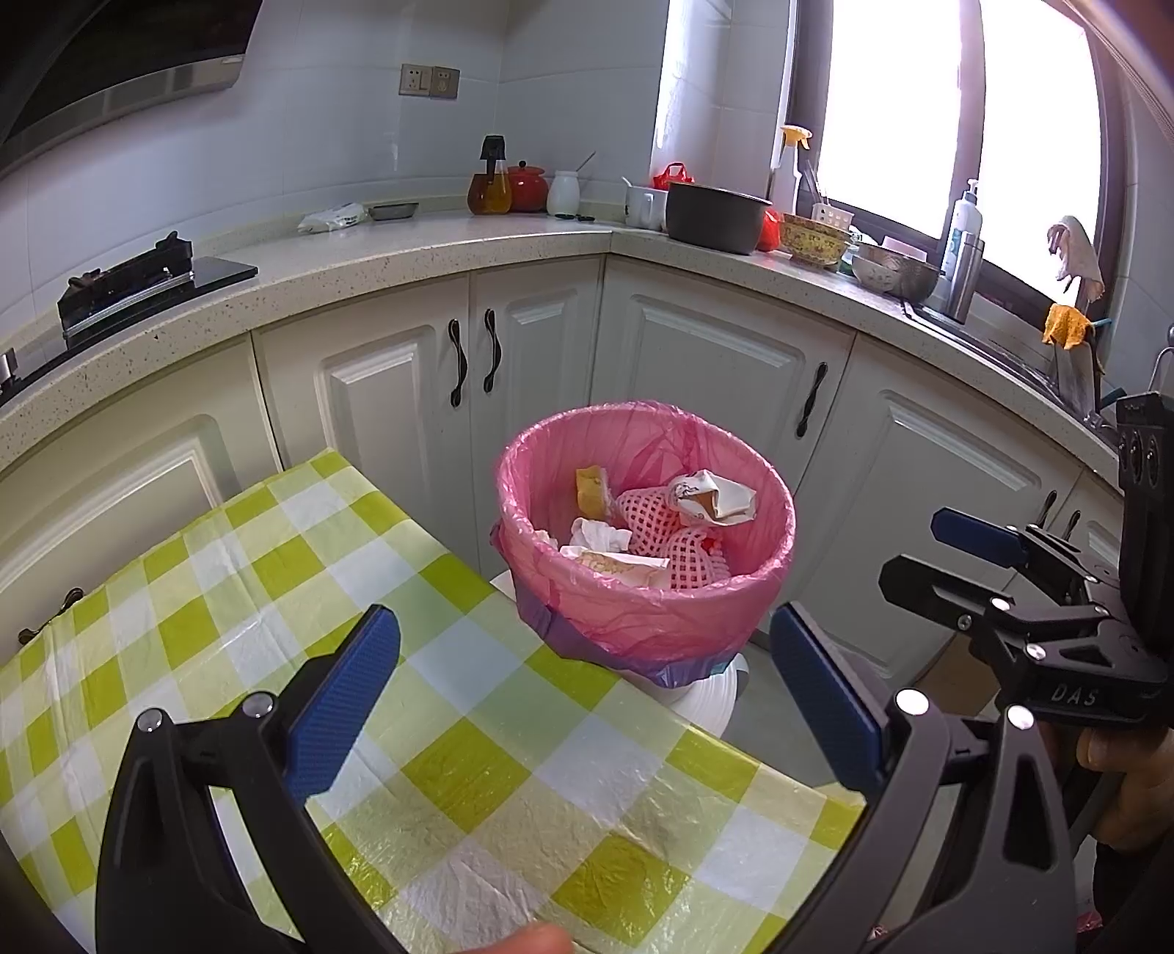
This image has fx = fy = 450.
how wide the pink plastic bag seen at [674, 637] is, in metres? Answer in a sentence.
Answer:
Side to side, the width of the pink plastic bag seen at [674, 637] is about 0.204 metres.
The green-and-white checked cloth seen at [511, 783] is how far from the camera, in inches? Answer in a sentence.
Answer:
Along the camera's viewing axis, the green-and-white checked cloth seen at [511, 783] is 8.7 inches out.
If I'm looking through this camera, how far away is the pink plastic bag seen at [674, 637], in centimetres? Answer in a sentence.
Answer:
The distance between the lens and the pink plastic bag seen at [674, 637] is 28.7 centimetres.
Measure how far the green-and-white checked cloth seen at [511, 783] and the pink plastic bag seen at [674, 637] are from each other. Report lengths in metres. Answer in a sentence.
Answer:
The Euclidean distance from the green-and-white checked cloth seen at [511, 783] to the pink plastic bag seen at [674, 637] measures 0.142 metres.
